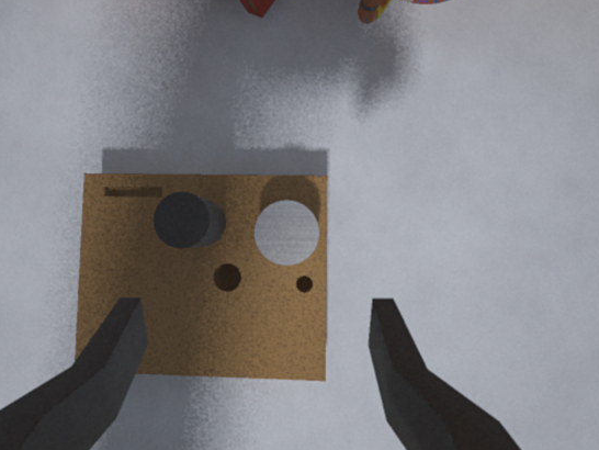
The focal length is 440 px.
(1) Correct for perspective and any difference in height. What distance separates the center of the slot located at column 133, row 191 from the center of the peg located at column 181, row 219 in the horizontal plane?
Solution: about 0.043 m
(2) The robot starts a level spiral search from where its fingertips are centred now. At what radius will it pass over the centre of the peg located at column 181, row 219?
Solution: about 0.054 m
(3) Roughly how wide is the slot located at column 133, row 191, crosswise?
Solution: about 0.006 m
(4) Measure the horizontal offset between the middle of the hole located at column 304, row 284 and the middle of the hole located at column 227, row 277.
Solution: about 0.042 m
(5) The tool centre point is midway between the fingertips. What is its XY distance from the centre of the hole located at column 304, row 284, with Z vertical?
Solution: about 0.015 m
